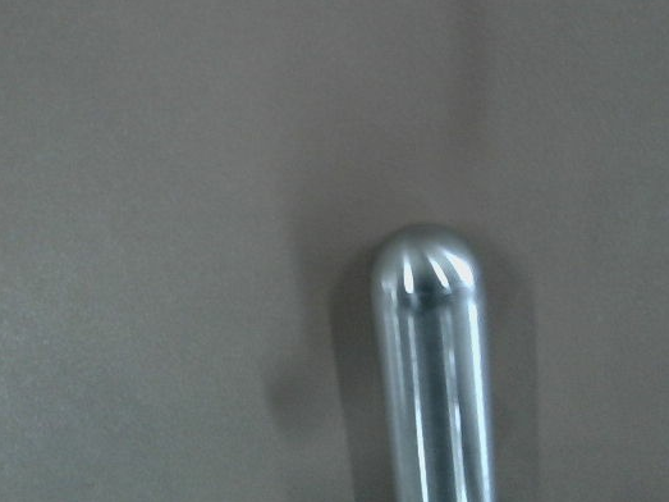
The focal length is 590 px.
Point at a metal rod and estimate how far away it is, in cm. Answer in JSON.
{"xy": [427, 281], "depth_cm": 13.0}
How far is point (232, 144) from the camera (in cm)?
12.9
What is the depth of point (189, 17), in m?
0.119
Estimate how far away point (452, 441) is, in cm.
14.1
